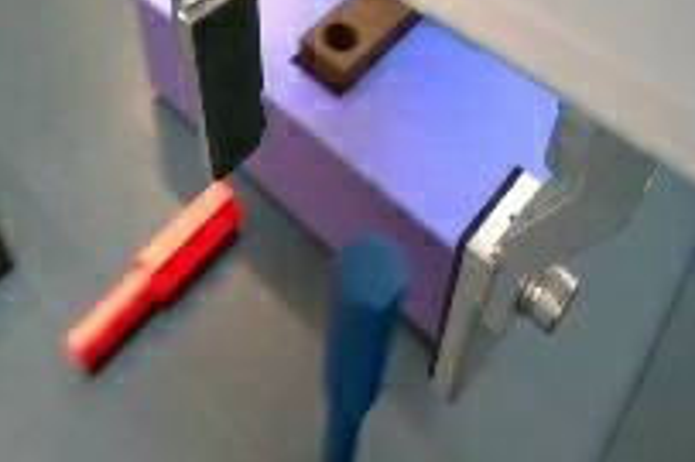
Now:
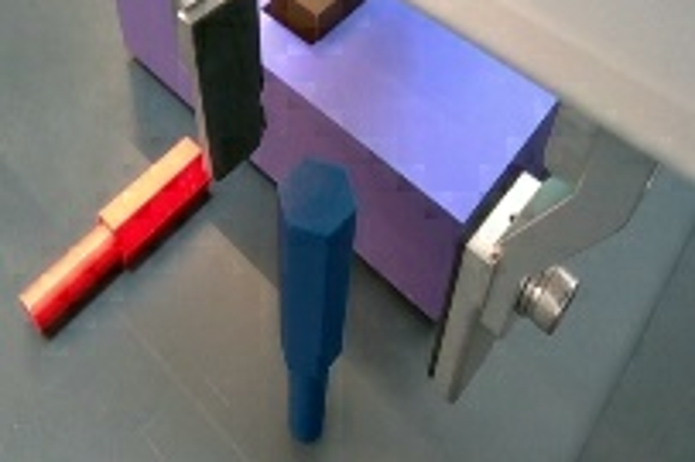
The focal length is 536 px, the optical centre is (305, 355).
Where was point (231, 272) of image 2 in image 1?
[261, 309]
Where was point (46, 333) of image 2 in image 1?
[90, 371]
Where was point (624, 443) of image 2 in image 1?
out of view
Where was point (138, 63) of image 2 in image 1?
[163, 102]
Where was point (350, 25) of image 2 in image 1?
[374, 77]
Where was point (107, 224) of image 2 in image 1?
[145, 266]
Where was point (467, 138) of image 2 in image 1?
[486, 190]
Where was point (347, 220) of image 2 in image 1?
[392, 291]
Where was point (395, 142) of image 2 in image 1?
[420, 194]
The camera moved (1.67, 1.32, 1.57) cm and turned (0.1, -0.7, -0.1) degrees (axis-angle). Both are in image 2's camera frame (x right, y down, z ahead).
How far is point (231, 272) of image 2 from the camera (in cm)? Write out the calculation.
Same point in image 1: (261, 309)
Lens distortion: small, but non-square pixels can throw off triangulation
Depth by eye ≈ 26.1 cm
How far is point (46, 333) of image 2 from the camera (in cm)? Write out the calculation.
Same point in image 1: (90, 371)
Lens distortion: small
Corrected for the turn = (90, 371) rotated by (-0.1, 0.7, 0.1) degrees = (98, 371)
Disparity in x = 98 - 46 = 52 px
Pixels from centre = 98 - 305 = -207 px
Depth = (focal length × move right - pixels from centre × move ahead) / disparity = (536 × 1.67 - (-207) × 1.57) / 52 = (895.12 - (-324.99)) / 52 = 1220.11 / 52 = 23.5 cm
